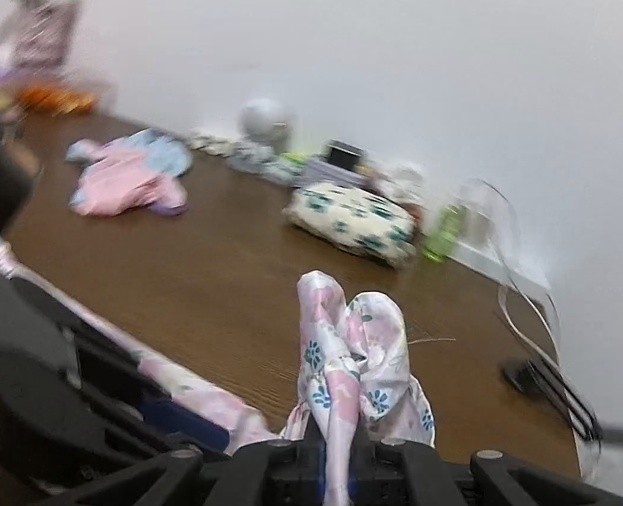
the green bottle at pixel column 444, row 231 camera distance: 63.7 centimeters
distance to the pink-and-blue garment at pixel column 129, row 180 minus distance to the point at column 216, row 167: -21.9 centimeters
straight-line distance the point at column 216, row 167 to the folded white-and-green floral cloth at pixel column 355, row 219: 30.3 centimeters
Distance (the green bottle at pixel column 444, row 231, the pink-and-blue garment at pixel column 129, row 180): 44.1 centimeters
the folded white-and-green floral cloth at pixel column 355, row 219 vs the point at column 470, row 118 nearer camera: the folded white-and-green floral cloth at pixel column 355, row 219
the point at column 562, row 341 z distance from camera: 68.2 centimeters
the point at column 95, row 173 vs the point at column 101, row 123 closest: the point at column 95, row 173
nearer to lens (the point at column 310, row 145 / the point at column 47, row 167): the point at column 47, row 167
